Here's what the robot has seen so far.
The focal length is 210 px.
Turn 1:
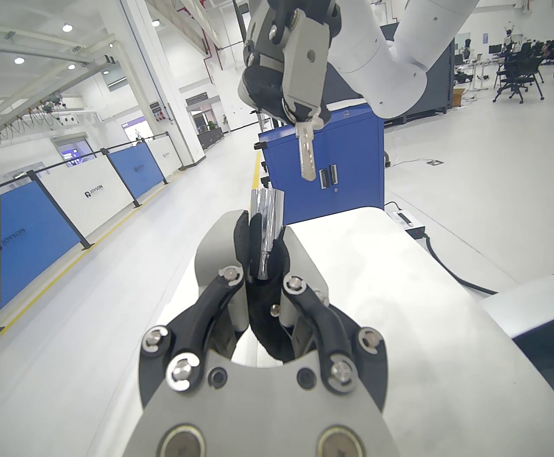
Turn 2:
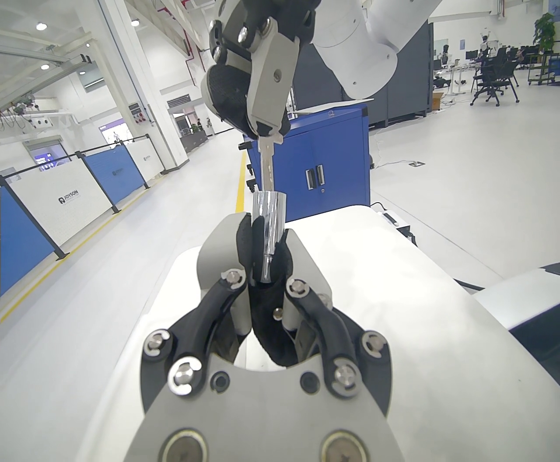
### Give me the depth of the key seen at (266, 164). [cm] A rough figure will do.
The picture puts the key seen at (266, 164) at a depth of 13 centimeters.

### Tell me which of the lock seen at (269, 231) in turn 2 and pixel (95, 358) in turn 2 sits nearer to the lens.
Checking the lock seen at (269, 231) in turn 2 against pixel (95, 358) in turn 2, the one with less depth is the lock seen at (269, 231) in turn 2.

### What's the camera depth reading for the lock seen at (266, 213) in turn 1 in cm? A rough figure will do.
Judging by eye, the lock seen at (266, 213) in turn 1 is 11 centimeters from the camera.

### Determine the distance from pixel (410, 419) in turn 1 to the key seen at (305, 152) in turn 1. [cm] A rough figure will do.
The key seen at (305, 152) in turn 1 lies at a distance from pixel (410, 419) in turn 1 of about 31 centimeters.

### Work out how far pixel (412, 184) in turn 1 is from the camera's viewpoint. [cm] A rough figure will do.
The distance between the lens and pixel (412, 184) in turn 1 is 194 centimeters.

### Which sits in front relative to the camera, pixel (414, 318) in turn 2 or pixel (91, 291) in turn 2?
For pixel (414, 318) in turn 2 versus pixel (91, 291) in turn 2, closer to the camera is pixel (414, 318) in turn 2.

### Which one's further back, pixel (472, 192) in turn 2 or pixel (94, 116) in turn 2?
Of pixel (472, 192) in turn 2 and pixel (94, 116) in turn 2, the more remote from the camera is pixel (94, 116) in turn 2.

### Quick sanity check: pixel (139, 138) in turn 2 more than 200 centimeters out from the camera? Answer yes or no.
Yes.

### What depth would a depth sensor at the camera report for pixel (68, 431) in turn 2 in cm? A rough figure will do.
Pixel (68, 431) in turn 2 has a depth from the camera of 83 centimeters.

